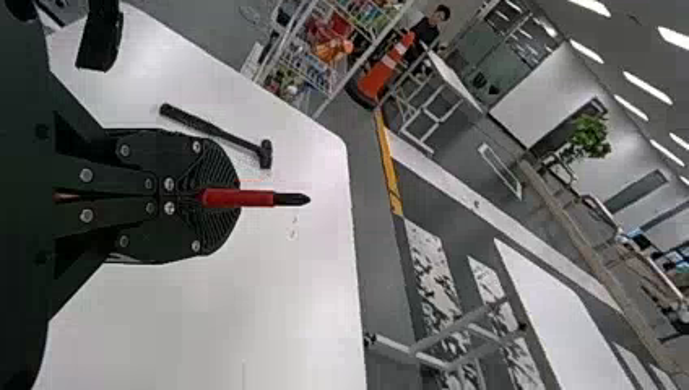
Which one is more in the foreground, the surface at (470, 155) or the surface at (571, 229)? -> The surface at (470, 155) is closer.
nearer the camera? the surface at (476, 294) or the surface at (330, 288) -> The surface at (330, 288), it seems.
Could you check which is nearer to the camera, the surface at (385, 176) or the surface at (564, 277)? -> The surface at (385, 176), it seems.
Compute the depth of the surface at (277, 277) in camera coordinates. -> Depth: 0.52 m.
Quick check: how far is the surface at (385, 176) from the surface at (564, 277)? -> It's about 3.01 m.
